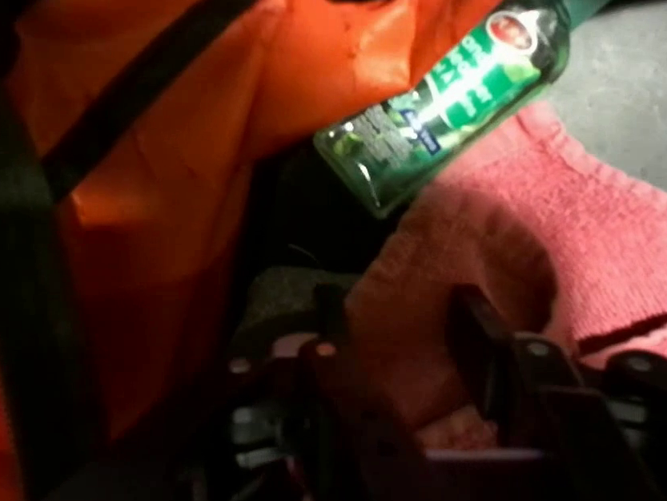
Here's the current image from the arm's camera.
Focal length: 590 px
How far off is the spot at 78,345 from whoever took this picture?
138 millimetres, roughly.

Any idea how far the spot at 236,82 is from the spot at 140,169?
It comes to 41 millimetres.

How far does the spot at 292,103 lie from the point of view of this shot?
About 191 millimetres from the camera.

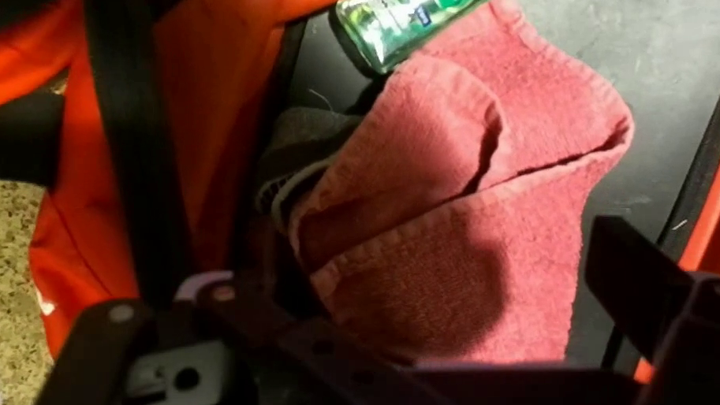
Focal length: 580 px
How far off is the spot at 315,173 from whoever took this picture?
253 millimetres, roughly.

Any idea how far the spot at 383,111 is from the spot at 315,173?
It comes to 41 millimetres.

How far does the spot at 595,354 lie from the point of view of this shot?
About 324 millimetres from the camera.

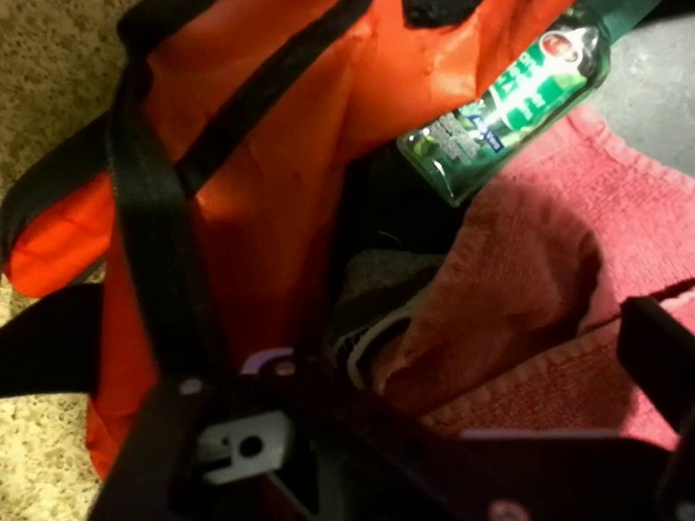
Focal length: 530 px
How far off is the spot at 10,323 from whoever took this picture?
175 millimetres, roughly.

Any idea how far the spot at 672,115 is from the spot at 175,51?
It comes to 200 millimetres.

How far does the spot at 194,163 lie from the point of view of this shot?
About 198 millimetres from the camera.

